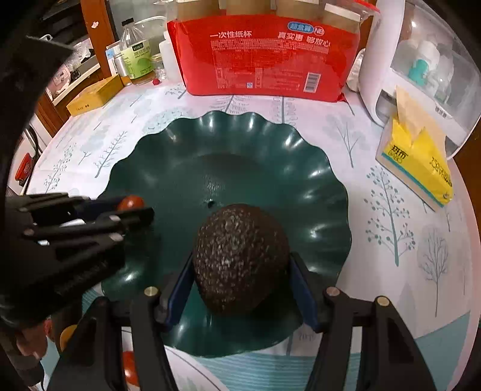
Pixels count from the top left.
range to the dark avocado seen at (241,249) - 9 cm
the dark avocado seen at (241,249) width (real) - 5 cm
the red package seen at (244,54) z-depth - 19 cm
distance the dark avocado seen at (241,249) to the red package seen at (244,54) - 26 cm
